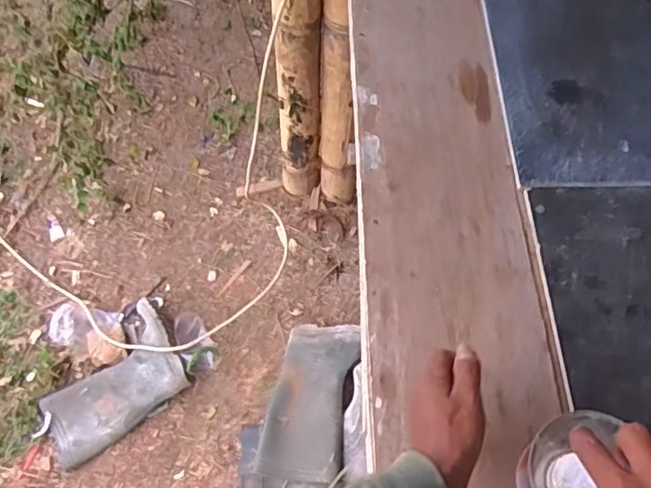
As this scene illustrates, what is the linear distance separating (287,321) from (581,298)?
3.220 feet

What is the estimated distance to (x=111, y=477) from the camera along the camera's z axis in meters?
1.372

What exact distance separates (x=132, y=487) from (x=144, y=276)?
1.805ft

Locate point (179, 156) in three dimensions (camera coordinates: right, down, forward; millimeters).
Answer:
(-451, -269, 1772)

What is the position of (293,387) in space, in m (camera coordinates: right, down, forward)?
(-0.076, 0.346, 1.383)

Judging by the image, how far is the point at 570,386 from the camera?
1.919ft

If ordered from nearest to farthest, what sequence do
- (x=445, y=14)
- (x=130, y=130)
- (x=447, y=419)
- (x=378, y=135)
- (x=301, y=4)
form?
(x=447, y=419) → (x=378, y=135) → (x=445, y=14) → (x=301, y=4) → (x=130, y=130)

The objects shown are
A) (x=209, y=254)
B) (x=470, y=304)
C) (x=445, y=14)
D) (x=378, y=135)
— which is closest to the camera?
(x=470, y=304)

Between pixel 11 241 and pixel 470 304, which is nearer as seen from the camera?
pixel 470 304

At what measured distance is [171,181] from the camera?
1735 millimetres

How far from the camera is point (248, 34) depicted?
2040 mm

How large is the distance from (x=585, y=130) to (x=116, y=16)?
138.9 cm

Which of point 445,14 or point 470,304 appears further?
point 445,14

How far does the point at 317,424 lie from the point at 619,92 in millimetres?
958

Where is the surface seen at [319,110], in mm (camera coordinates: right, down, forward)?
(-14, -323, 1387)

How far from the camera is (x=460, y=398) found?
18.43 inches

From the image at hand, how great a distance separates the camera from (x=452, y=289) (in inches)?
25.76

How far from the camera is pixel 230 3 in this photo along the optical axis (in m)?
2.066

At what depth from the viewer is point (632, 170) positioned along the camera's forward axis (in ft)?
2.342

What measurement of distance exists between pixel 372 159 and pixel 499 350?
28.1 centimetres

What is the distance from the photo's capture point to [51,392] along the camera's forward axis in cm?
147.7

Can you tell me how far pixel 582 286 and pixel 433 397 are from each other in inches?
10.37

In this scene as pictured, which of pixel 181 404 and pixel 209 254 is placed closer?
pixel 181 404
